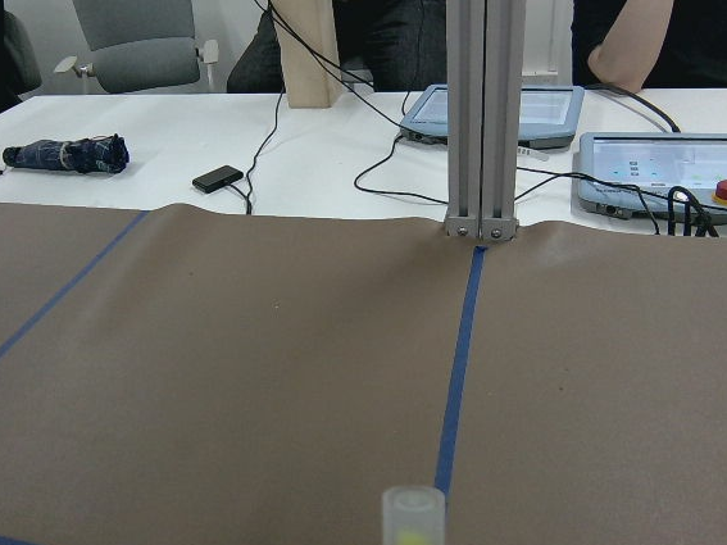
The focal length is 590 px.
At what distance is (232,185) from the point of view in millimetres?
981

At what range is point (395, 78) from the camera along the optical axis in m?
1.342

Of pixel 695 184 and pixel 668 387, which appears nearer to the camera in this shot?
pixel 668 387

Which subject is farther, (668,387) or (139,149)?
(139,149)

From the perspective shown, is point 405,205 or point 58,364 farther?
point 405,205

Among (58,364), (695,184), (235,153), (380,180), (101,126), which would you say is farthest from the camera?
(101,126)

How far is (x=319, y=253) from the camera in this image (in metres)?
0.601

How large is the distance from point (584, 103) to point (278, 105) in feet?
2.036

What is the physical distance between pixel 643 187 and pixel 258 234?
0.516m

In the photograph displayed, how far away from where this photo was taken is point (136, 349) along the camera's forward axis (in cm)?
51.1

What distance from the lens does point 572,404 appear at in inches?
16.41

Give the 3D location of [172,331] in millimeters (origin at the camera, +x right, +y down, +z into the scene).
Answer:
(-169, 52, 525)

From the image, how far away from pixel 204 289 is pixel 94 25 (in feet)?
7.112

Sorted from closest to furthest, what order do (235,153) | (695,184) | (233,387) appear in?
(233,387) < (695,184) < (235,153)

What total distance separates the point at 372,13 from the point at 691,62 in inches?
29.15

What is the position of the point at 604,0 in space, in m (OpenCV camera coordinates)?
(0.491, -0.554, 1.195)

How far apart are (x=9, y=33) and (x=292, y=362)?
8.096 ft

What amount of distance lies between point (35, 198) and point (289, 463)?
2.775ft

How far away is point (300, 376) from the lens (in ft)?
1.523

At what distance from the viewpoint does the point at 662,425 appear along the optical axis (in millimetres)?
396

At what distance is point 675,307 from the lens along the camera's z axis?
19.11 inches

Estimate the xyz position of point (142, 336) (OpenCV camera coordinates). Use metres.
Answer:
(-0.194, 0.057, 0.522)

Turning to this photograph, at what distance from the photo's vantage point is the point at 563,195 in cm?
84.6
